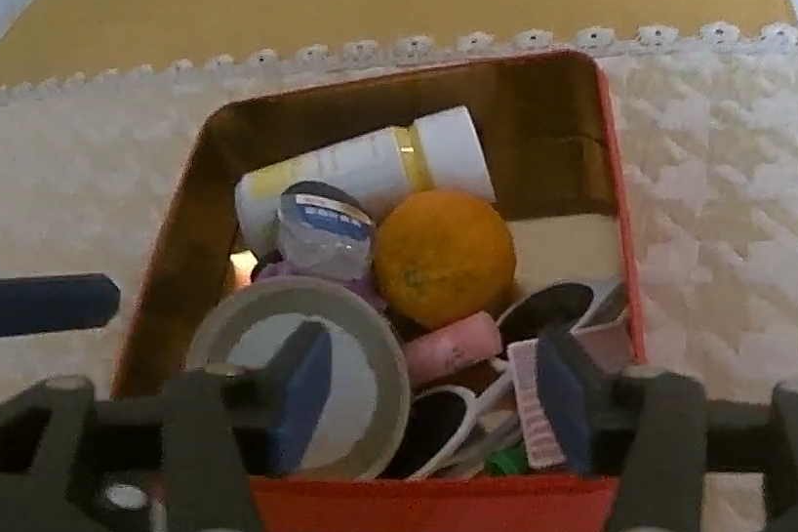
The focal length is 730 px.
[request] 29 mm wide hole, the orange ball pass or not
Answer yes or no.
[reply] No
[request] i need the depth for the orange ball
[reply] 252 mm
